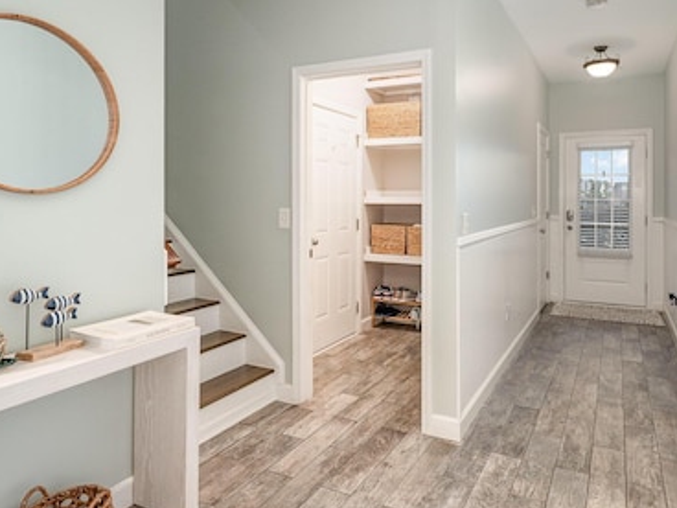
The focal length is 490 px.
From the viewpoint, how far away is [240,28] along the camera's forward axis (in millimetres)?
3089

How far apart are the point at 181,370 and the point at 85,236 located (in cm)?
60

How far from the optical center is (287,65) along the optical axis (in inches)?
115

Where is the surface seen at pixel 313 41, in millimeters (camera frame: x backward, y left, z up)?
(-2805, 132, 1235)

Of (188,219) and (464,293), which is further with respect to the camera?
(188,219)

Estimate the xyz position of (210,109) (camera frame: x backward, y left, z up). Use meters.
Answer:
(-3.27, 0.81, 0.95)

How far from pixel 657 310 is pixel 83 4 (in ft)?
19.0

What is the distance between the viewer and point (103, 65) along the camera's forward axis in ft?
6.27

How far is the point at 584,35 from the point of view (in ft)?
12.6

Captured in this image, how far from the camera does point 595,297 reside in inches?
218

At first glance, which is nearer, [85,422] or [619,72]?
[85,422]

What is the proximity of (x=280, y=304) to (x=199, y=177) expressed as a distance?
1019mm

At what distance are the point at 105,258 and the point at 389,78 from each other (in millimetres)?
3312

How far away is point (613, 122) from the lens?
521cm

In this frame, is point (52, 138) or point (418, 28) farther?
point (418, 28)

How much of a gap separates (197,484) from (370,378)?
158 cm

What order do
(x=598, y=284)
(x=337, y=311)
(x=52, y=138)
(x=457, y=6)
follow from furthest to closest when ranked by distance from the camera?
(x=598, y=284)
(x=337, y=311)
(x=457, y=6)
(x=52, y=138)

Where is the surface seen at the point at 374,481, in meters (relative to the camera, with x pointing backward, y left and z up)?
(-2.28, -0.18, -1.00)

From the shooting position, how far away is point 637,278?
526 centimetres

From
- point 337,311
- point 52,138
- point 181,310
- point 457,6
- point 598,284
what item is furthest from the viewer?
point 598,284

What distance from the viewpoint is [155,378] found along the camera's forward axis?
2096 millimetres

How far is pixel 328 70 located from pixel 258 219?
101 cm

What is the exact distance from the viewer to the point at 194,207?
3.41m
